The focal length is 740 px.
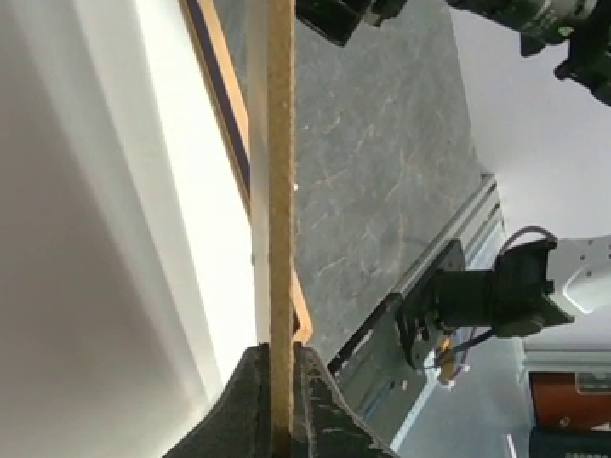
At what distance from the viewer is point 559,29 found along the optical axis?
17.98 inches

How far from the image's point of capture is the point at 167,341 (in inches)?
17.66

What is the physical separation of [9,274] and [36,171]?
0.056 metres

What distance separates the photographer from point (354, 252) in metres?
0.674

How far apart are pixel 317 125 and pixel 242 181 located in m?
0.137

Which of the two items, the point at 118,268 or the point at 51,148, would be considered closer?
the point at 51,148

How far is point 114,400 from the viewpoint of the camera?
0.407 metres

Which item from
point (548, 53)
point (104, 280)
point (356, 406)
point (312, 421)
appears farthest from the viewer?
point (548, 53)

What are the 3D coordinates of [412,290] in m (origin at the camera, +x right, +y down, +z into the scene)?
(0.111, 0.065, 0.772)

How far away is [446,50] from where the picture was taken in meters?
0.925

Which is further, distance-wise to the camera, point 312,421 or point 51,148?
point 51,148

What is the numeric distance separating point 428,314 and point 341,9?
1.412ft

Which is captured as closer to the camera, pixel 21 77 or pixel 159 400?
pixel 21 77

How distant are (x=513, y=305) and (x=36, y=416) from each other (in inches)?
20.03

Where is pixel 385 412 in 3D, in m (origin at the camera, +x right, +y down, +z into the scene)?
(0.076, 0.176, 0.696)

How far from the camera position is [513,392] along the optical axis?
1058mm

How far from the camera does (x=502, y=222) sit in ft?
3.541

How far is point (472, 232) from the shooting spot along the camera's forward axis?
96.5cm

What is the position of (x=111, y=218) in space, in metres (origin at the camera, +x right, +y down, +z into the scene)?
(-0.110, -0.005, 0.418)

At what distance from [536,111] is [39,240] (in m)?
0.788

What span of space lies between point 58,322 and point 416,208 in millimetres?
498

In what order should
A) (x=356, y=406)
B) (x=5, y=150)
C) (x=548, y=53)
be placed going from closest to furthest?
(x=5, y=150) → (x=356, y=406) → (x=548, y=53)

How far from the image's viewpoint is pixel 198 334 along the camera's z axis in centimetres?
47.5
